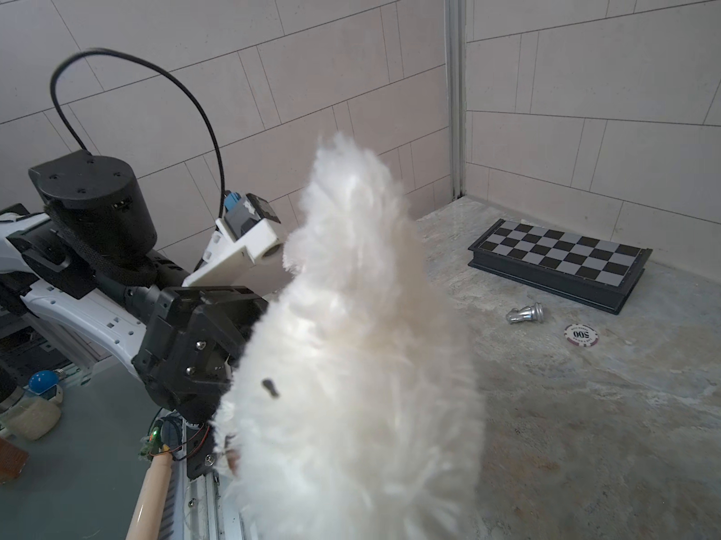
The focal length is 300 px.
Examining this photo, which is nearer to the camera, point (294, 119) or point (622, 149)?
point (622, 149)

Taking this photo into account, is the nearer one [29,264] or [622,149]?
[29,264]

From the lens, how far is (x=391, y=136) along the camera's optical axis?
0.787m

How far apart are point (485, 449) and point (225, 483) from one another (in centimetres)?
37.0

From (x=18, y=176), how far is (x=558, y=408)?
908mm

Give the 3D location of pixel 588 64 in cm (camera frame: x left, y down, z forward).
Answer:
(-38.0, -32.0, 55.1)

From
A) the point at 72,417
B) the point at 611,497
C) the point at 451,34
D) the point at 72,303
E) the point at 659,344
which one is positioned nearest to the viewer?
the point at 611,497

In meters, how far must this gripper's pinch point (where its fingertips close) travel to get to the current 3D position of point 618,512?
0.373

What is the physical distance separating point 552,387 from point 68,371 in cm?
93.2

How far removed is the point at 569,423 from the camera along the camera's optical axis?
370 mm

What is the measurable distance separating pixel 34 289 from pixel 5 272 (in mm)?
32

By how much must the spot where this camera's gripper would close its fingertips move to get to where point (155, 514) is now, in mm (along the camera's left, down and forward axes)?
(250, 227, 255)

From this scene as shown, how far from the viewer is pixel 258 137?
65.5 centimetres

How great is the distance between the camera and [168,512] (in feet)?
1.193

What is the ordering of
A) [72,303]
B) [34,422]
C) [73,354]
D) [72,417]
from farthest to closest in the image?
[73,354] > [72,417] > [34,422] > [72,303]

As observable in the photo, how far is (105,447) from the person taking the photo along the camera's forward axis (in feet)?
1.523

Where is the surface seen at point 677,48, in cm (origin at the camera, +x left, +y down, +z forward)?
(-43.1, -28.2, 45.8)

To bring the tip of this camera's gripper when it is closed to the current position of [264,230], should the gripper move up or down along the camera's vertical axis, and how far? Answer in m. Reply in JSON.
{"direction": "up", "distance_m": 0.084}

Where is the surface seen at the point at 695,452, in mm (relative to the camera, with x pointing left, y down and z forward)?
(-354, 180, 325)

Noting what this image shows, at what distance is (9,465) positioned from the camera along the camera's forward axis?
0.442m

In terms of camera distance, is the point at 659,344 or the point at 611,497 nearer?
the point at 611,497

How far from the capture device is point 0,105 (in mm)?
469

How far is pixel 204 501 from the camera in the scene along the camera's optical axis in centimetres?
6.9

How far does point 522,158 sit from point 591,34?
0.222 m

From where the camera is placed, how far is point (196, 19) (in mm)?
544

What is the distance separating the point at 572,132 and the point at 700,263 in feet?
0.952

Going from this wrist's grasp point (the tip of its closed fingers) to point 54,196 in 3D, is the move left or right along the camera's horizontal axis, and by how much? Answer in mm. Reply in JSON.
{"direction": "left", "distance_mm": 203}
